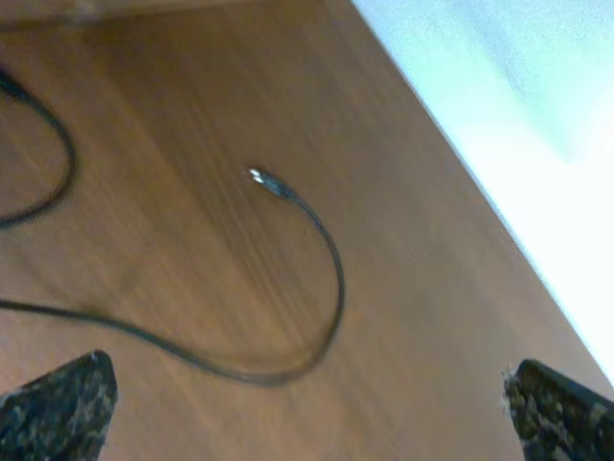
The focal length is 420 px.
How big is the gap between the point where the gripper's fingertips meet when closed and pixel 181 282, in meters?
0.276

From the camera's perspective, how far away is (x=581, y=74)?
49.6 cm

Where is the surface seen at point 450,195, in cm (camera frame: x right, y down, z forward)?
(20.6, -5.0, 58.6)

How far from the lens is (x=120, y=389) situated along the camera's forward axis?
0.300 meters

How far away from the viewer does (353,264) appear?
1.475 ft

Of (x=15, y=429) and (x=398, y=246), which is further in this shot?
(x=398, y=246)

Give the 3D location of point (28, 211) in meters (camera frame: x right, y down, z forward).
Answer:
(-0.206, -0.014, 0.314)

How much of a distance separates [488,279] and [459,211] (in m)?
0.102

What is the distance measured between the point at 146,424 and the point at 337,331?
0.185 m

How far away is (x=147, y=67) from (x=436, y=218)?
0.386 metres

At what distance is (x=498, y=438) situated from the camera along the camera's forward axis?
460 mm

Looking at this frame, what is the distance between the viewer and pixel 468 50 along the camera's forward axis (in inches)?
22.38

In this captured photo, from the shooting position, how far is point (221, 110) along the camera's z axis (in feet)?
1.436

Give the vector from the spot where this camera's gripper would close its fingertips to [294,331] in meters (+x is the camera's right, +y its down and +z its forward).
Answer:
(-0.013, 0.059, 0.290)

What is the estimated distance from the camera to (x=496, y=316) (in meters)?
0.539

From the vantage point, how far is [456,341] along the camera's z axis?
48.4cm

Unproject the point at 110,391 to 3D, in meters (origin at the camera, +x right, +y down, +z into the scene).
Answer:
(-0.044, 0.036, 0.095)

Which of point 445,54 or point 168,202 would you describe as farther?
point 445,54

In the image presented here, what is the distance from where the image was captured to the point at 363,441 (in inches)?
14.89

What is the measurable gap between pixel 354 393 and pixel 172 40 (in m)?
0.403

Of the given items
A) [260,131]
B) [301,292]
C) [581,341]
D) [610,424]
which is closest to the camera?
[610,424]

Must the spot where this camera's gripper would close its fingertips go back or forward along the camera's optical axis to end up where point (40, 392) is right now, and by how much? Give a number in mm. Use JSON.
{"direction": "back", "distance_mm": 22}

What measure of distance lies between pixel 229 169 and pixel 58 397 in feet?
1.159

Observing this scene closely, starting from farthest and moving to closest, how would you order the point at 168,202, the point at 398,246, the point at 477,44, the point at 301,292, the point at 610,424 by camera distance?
the point at 477,44 → the point at 398,246 → the point at 301,292 → the point at 168,202 → the point at 610,424

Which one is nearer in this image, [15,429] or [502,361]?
[15,429]

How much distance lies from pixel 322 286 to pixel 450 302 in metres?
0.185

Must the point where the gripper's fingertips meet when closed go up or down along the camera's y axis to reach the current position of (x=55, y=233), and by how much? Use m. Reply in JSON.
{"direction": "up", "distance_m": 0.031}
